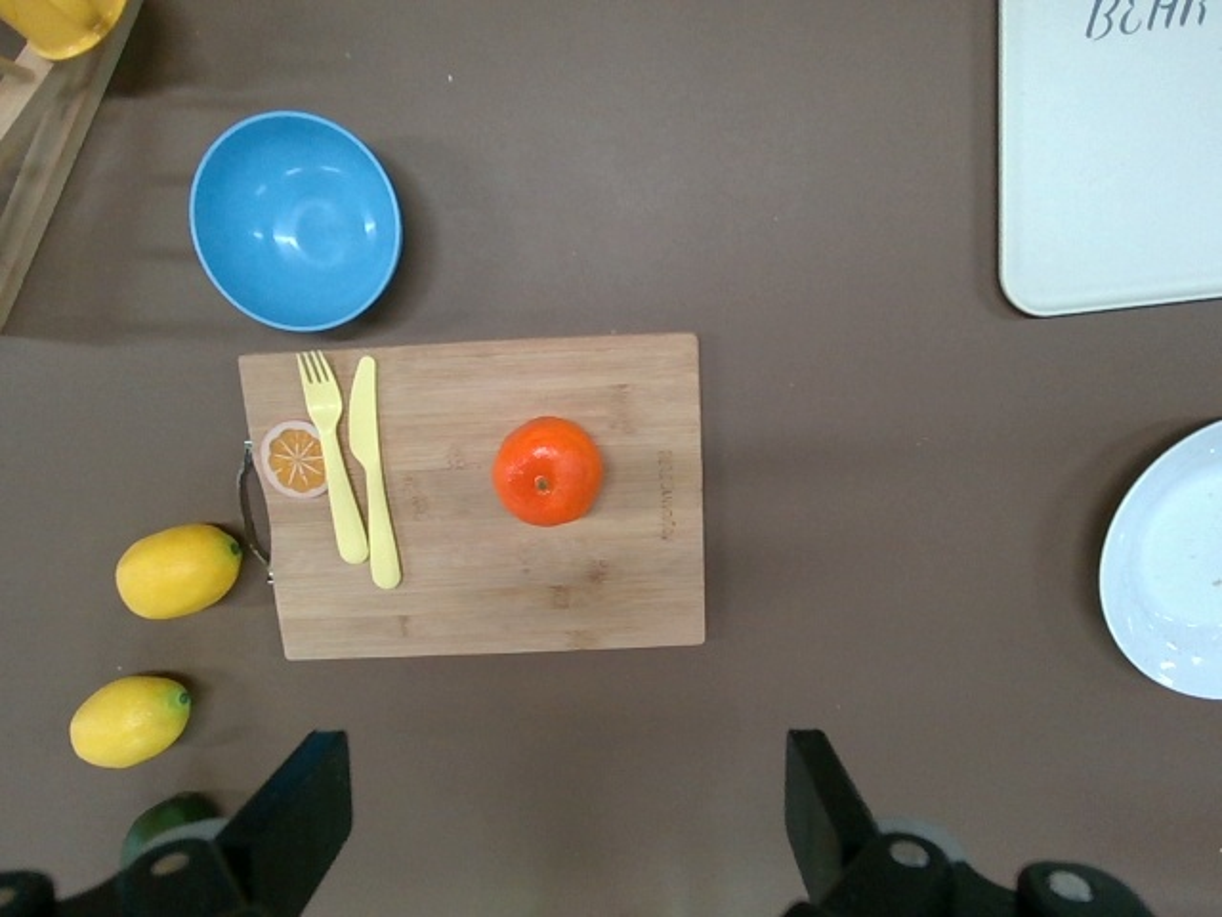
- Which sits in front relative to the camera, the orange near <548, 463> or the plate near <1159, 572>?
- It's the orange.
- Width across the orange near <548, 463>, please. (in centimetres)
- Approximately 7.3 cm.
